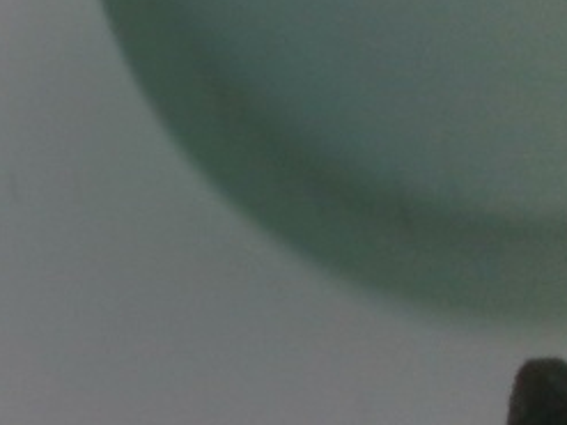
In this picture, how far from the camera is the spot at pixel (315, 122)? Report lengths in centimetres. 22.5
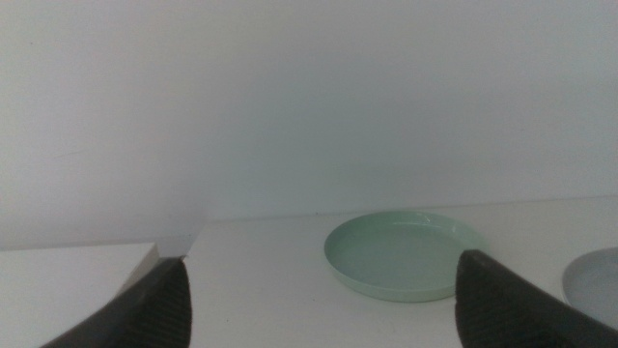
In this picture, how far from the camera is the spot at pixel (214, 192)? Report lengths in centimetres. 65.2
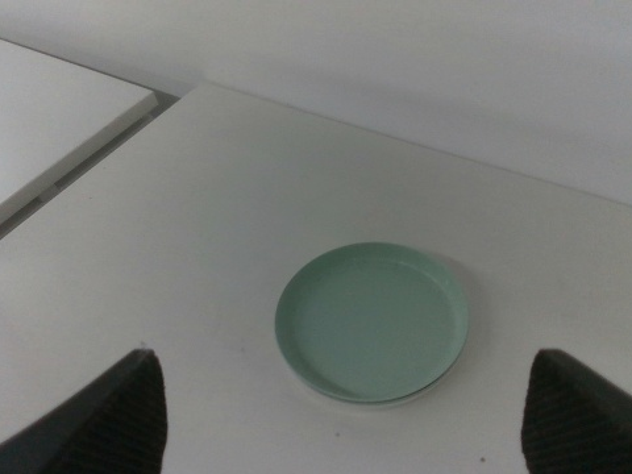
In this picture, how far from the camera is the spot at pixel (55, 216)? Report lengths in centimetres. 76.5
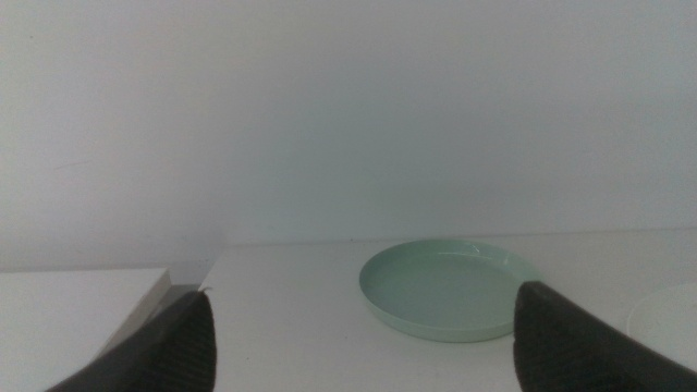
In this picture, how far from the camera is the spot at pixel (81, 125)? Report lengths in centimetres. 61.0
